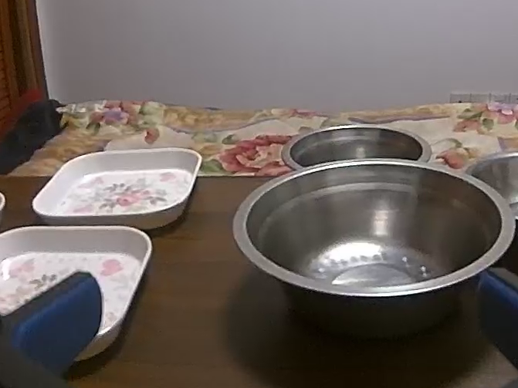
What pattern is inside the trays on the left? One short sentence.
The trays have a pink floral pattern.
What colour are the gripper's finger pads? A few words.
Dark blue
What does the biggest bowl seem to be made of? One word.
Metal
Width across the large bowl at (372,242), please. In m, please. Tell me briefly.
About 0.148 metres across.
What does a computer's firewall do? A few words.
Filters network traffic
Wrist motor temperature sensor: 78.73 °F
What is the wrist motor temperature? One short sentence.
The wrist motor temperature is 78.73 °F.
